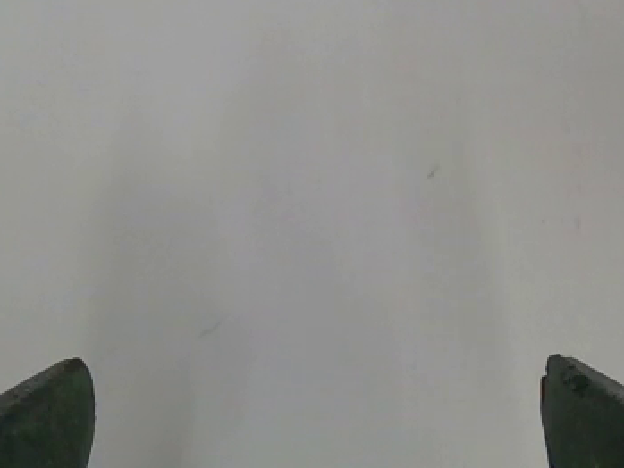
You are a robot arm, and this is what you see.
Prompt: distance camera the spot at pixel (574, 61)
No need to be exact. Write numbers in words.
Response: Thirty-seven centimetres

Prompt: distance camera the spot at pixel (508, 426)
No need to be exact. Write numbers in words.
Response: Twenty-five centimetres

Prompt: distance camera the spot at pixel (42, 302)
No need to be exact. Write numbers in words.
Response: Twenty-eight centimetres

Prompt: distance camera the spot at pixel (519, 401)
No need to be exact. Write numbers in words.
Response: Twenty-six centimetres

